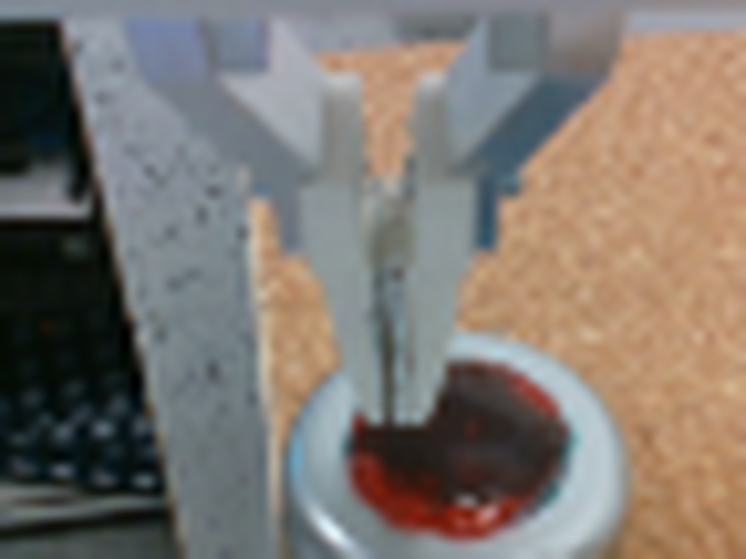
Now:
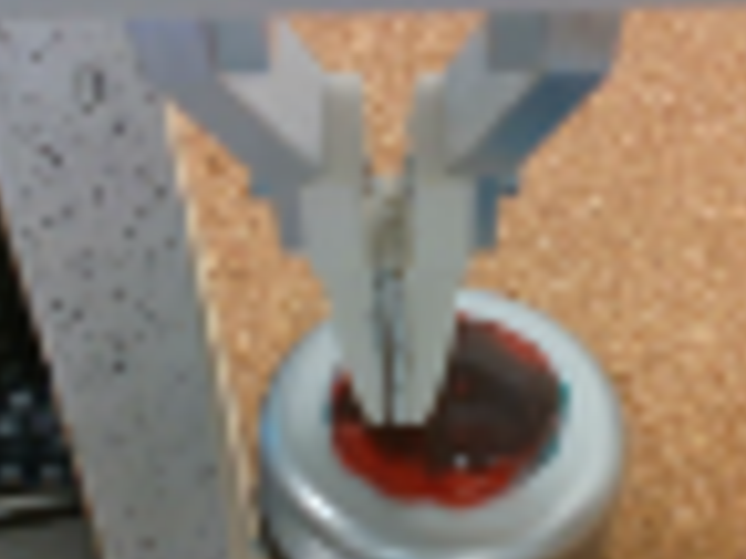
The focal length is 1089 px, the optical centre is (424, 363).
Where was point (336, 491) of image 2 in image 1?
[348, 520]
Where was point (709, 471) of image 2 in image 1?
[724, 524]
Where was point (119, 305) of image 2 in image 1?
[213, 321]
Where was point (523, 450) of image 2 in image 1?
[525, 491]
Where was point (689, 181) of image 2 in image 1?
[736, 238]
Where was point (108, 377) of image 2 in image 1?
[200, 390]
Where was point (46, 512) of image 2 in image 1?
[139, 514]
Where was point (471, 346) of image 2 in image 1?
[483, 387]
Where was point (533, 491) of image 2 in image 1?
[532, 530]
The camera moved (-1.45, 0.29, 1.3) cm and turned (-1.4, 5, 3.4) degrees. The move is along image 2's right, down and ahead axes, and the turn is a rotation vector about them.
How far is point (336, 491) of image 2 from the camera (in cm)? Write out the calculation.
In image 1: (348, 520)
Lens distortion: small
With the camera's turn undone = (348, 520) rotated by (1.4, -5, -3.4) degrees = (261, 501)
Shift in x = 261 - 336 = -75 px
Pixels from centre = 261 - 424 = -163 px
Depth = (focal length * move right - pixels from centre * move ahead) / shift = (1089 * (-1.45) - (-163) * 1.3) / (-75) = (-1579.05 - (-211.9)) / (-75) = -1367.15 / (-75) = 18.2 cm
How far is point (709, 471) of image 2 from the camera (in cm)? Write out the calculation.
In image 1: (724, 524)
Lens distortion: small
With the camera's turn undone = (724, 524) rotated by (1.4, -5, -3.4) degrees = (631, 479)
Shift in x = 631 - 709 = -78 px
Pixels from centre = 631 - 424 = 207 px
Depth = (focal length * move right - pixels from centre * move ahead) / shift = (1089 * (-1.45) - 207 * 1.3) / (-78) = (-1579.05 - 269.1) / (-78) = -1848.15 / (-78) = 23.7 cm
